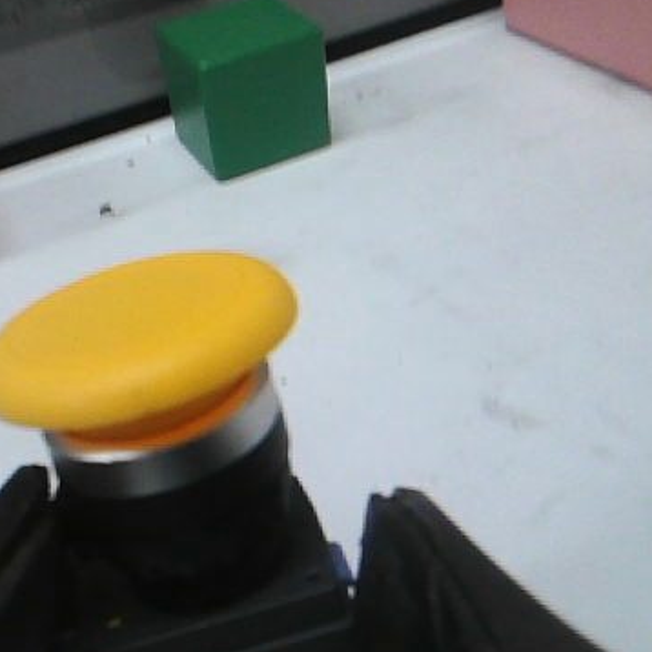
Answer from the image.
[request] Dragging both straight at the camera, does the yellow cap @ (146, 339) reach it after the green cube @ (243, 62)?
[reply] no
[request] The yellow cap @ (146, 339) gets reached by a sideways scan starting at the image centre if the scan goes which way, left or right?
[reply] left
